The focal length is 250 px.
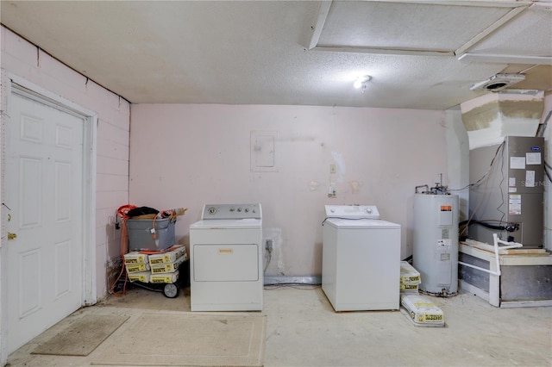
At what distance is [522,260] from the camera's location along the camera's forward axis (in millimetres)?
2604

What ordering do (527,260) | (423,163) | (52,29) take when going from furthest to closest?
(423,163), (527,260), (52,29)

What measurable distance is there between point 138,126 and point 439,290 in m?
4.18

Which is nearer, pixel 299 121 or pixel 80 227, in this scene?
pixel 80 227

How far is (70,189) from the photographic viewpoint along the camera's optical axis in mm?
2381

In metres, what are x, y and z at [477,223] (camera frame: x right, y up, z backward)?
(2.46, -0.49, -3.04)

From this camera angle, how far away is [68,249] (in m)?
2.36

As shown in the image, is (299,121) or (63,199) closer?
(63,199)

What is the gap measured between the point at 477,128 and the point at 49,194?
15.0ft

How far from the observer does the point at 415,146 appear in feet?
11.1

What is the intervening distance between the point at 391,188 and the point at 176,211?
2812 mm

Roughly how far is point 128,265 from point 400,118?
382cm

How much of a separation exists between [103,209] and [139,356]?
1.60 meters

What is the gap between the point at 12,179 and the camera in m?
1.82

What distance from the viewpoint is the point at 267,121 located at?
3.28 metres

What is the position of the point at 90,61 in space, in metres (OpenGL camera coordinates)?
(-1.62, 1.06, -2.16)

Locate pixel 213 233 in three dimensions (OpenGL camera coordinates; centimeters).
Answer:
(-62, -49, -248)

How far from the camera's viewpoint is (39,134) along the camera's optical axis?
206 cm

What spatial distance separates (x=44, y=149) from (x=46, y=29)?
94 cm

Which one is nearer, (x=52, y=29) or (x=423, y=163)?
(x=52, y=29)

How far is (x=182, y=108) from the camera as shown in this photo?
325cm

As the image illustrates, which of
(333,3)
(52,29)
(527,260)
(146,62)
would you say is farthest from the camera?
(527,260)

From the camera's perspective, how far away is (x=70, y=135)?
238cm
